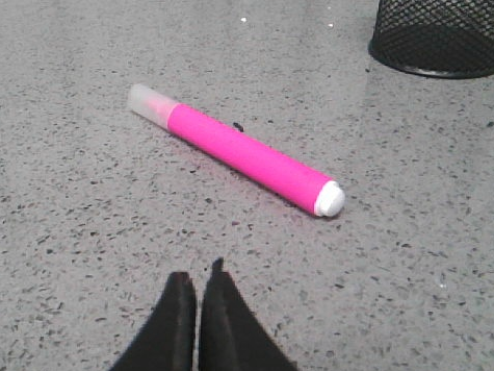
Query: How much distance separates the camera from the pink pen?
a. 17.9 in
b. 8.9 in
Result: b
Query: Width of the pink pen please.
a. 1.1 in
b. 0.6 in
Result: b
